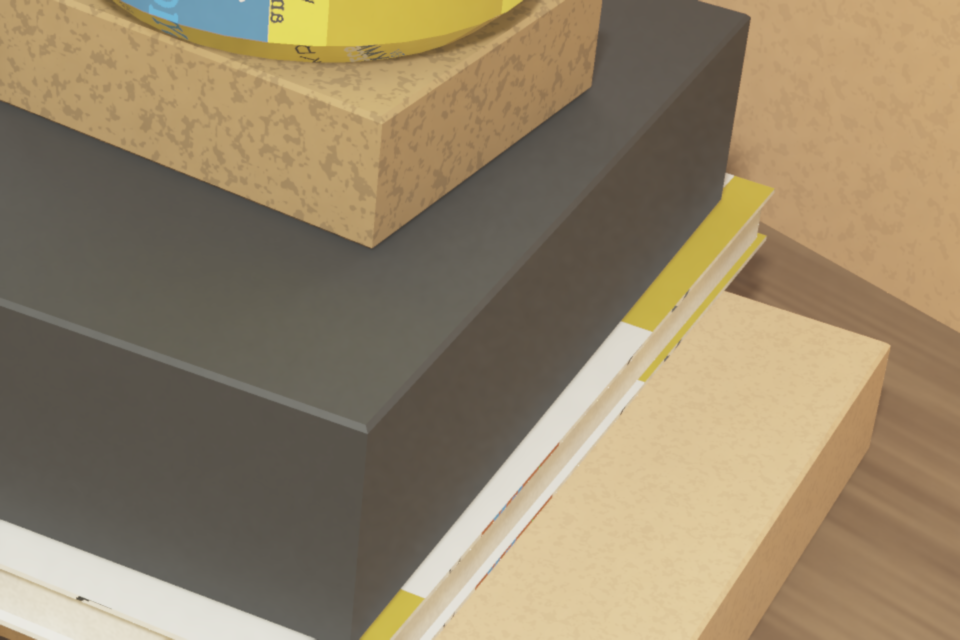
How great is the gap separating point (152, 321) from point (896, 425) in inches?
7.60

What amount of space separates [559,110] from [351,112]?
66mm

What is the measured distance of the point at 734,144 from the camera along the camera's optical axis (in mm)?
593

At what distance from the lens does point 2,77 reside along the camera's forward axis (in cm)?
44.0

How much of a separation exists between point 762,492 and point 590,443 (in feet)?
0.10

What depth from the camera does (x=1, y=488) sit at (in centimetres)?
41.1

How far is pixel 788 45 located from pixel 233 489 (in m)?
0.23

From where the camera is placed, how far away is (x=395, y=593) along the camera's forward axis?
408 mm

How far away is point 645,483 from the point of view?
0.46 meters

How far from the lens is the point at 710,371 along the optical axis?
0.49 m

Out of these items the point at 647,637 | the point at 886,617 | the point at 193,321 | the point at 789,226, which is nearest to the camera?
the point at 193,321

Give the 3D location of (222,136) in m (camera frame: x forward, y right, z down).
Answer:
(0.420, -0.041, -0.029)

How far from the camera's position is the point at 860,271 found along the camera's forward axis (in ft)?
1.89

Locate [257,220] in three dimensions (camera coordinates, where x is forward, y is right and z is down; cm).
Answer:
(41.9, -3.6, -1.6)

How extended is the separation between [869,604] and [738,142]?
14.5cm

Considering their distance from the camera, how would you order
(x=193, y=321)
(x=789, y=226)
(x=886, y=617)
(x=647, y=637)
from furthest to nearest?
1. (x=789, y=226)
2. (x=886, y=617)
3. (x=647, y=637)
4. (x=193, y=321)

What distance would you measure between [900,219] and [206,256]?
20.5 centimetres

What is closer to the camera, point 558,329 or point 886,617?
point 558,329

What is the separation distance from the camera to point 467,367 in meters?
0.41

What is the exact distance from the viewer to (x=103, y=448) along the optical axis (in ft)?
1.30

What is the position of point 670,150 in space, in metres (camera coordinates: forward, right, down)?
(0.477, 0.035, -0.031)

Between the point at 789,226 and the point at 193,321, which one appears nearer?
the point at 193,321

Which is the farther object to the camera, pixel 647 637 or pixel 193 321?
pixel 647 637
